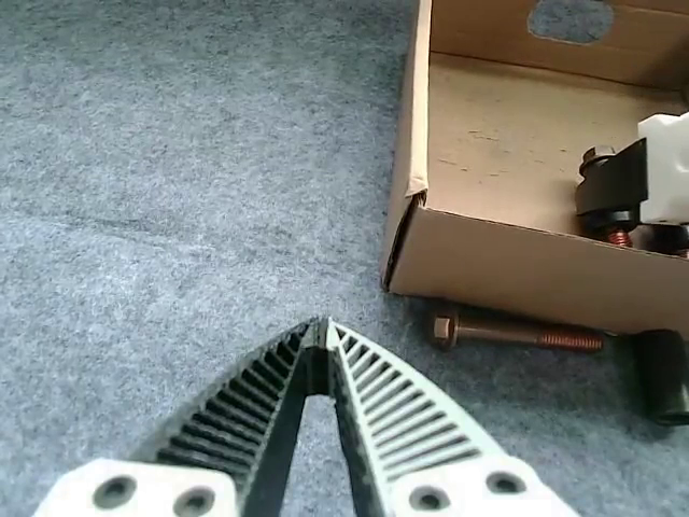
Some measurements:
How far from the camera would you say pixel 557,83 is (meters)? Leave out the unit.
0.27
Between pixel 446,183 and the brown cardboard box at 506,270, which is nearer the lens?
brown cardboard box at 506,270
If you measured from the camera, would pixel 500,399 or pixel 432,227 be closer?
pixel 432,227
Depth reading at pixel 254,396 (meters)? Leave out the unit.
0.10
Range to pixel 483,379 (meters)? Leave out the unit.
0.18
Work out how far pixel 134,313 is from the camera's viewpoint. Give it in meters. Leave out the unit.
0.17
